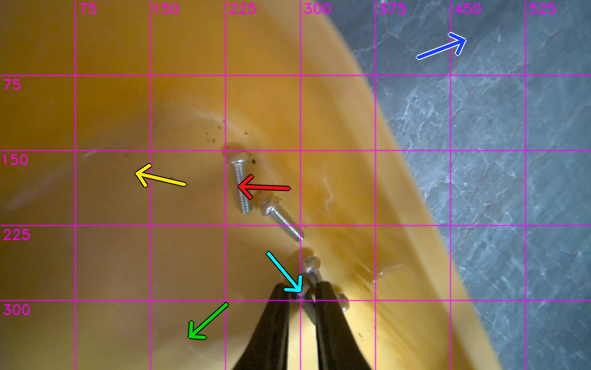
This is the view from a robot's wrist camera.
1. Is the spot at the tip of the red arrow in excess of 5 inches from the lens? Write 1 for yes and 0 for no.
0
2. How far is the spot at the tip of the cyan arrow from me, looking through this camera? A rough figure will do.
Around 4 inches.
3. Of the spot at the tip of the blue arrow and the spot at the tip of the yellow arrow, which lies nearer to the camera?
The spot at the tip of the yellow arrow.
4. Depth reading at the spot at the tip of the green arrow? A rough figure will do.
Around 4 inches.
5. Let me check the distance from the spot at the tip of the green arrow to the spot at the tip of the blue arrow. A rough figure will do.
Around 8 inches.
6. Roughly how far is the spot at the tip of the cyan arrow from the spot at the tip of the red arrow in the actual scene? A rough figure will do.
Around 2 inches.
